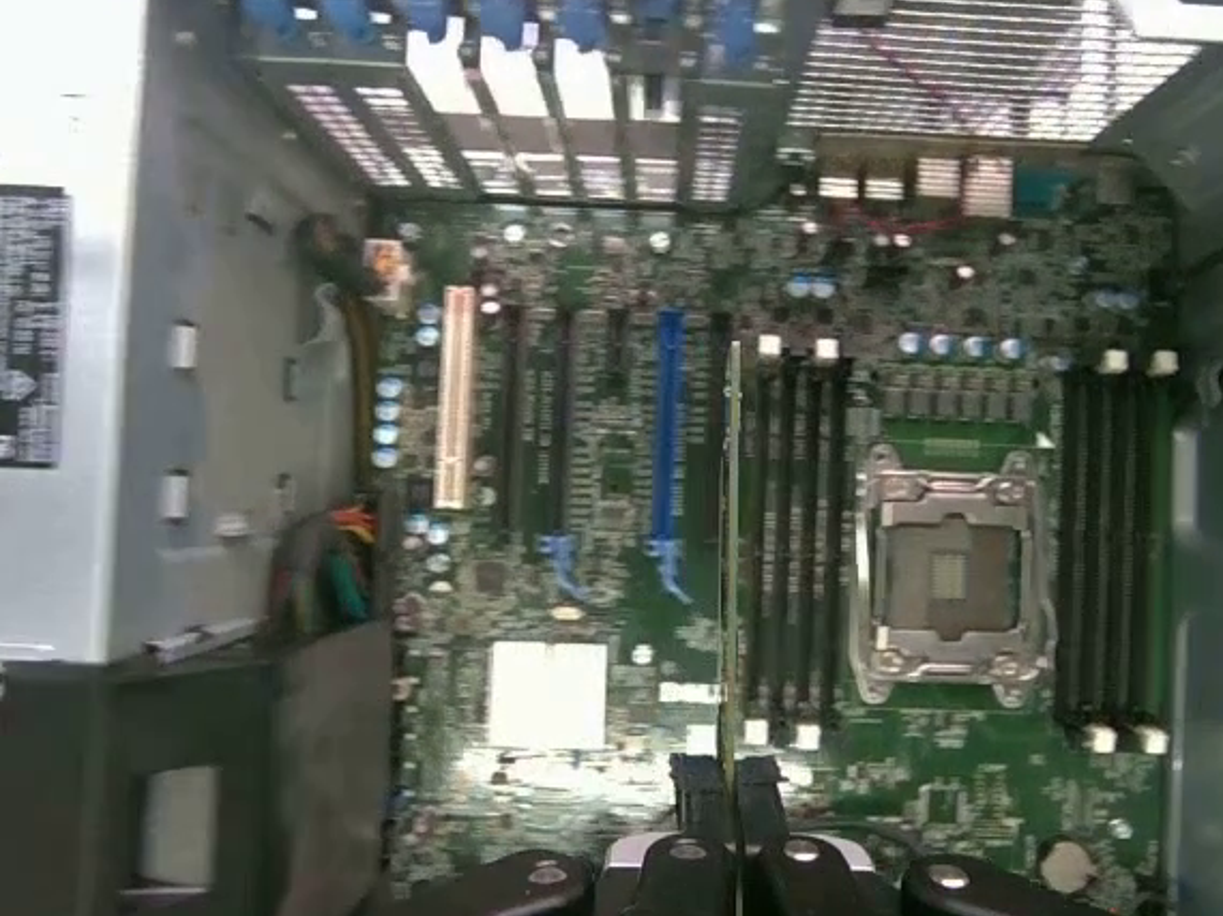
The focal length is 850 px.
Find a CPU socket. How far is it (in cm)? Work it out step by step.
Location: (947, 548)
Edge pixels: (947, 682), (950, 472)
Apparent span = √((950 - 947)² + (682 - 472)²) = 210 px
Physical span ≈ 8.3 cm
Distance from the camera = focal length · physical span / apparent span = 850 · 8.3 / 210 = 33.6 cm
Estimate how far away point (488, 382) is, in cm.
33.7
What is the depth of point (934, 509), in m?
0.332
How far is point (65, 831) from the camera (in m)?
0.184
